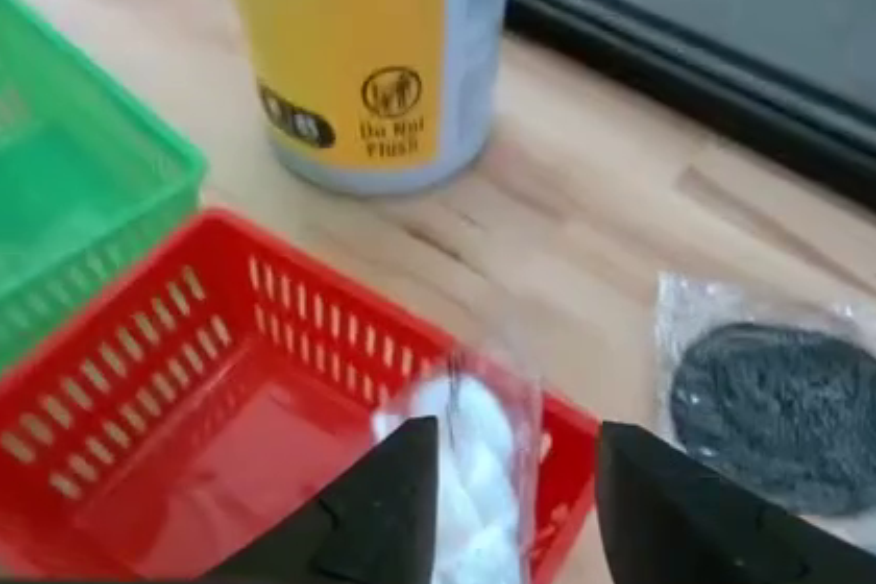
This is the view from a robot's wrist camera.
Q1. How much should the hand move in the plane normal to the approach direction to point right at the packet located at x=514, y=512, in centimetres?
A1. right: 0.3, then down: 3.9

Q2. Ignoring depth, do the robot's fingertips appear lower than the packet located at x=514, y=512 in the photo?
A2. No.

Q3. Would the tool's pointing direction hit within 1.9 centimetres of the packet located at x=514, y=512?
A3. No.

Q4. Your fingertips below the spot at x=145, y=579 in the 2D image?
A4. No.

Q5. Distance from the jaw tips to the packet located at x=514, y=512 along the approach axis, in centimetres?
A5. 3.5

